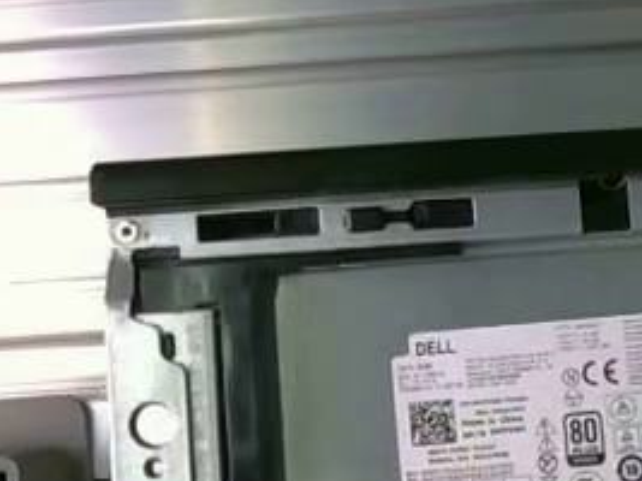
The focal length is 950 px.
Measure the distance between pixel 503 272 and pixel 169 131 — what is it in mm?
210

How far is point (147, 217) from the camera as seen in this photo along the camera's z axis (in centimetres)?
21.4

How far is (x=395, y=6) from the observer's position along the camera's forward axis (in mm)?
385

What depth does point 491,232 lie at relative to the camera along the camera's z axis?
0.675 ft

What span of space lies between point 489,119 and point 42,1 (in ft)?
0.61

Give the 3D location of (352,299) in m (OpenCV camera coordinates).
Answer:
(0.007, 0.013, 0.216)

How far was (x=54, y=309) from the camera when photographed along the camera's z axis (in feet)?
1.28

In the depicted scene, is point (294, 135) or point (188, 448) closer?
point (188, 448)

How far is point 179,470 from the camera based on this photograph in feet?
0.67

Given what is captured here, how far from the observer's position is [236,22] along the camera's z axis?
0.39m

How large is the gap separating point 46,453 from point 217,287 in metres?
0.19

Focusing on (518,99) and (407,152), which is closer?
(407,152)

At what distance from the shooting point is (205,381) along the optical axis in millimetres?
206

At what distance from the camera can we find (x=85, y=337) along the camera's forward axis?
38.6cm

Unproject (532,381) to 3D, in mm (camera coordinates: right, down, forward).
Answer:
(48, 32, 210)

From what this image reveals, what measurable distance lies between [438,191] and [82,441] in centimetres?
22.5

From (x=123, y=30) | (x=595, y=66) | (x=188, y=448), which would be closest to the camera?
(x=188, y=448)

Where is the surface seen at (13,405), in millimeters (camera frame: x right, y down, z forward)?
(-117, 64, 382)

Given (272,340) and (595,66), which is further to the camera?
(595,66)

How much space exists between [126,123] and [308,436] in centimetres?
21.3

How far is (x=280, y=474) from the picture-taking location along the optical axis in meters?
0.21

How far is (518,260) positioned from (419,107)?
6.94 inches

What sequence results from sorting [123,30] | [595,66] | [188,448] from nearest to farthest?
[188,448] < [595,66] < [123,30]
